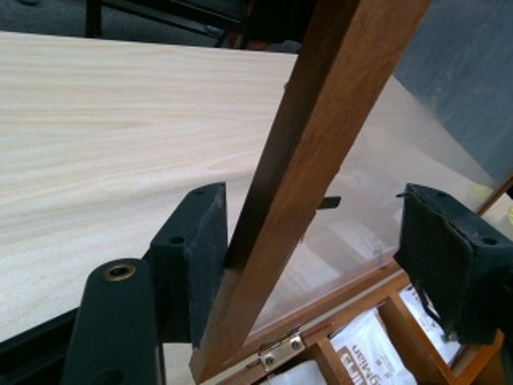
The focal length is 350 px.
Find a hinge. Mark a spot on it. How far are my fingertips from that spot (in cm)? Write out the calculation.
Where the fingertips would meet: at (316, 215), depth: about 11.4 cm
Hinge: at (278, 352), depth: about 16.4 cm
Forward = object depth - fingertip depth = 16.4 - 11.4 = 5.0 cm
Right of the fingertips: about -1.4 cm
Down from the fingertips: about 6.8 cm
Total distance = sqrt(forward^2 + right^2 + down^2) = sqrt(5.0^2 + (-1.4)^2 + 6.8^2) = 8.6 cm
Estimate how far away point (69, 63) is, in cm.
29.0
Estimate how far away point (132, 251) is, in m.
0.215
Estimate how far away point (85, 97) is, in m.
0.275
